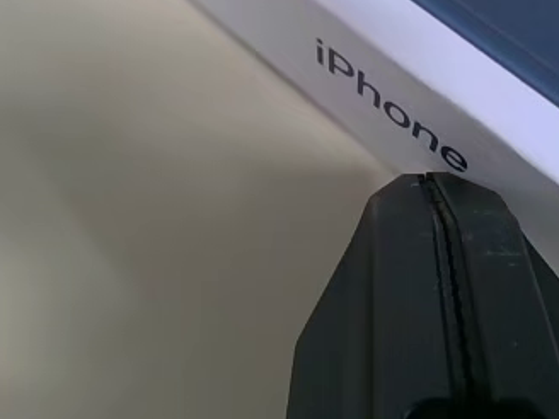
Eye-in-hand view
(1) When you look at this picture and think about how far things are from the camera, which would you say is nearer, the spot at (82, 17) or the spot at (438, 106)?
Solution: The spot at (438, 106).
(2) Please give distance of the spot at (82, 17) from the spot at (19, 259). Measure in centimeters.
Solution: ~4.6 cm.
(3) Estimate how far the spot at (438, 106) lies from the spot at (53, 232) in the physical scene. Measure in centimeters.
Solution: ~6.6 cm.
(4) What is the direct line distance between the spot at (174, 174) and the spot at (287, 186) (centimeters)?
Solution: ~1.9 cm.
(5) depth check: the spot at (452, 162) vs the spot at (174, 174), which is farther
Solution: The spot at (174, 174).
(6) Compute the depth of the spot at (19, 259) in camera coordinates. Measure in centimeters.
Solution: ~11.4 cm.
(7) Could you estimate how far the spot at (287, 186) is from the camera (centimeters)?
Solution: ~11.6 cm.
